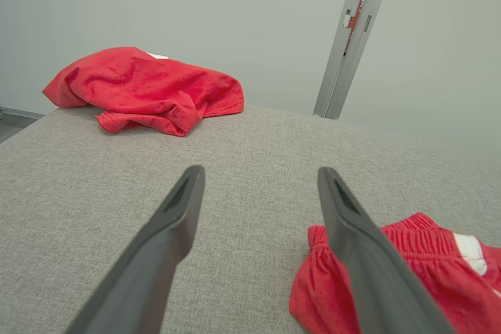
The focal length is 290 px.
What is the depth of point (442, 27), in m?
0.632
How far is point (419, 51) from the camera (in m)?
0.666
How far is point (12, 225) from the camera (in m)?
0.212
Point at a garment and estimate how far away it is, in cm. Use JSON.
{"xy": [152, 92], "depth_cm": 36.5}
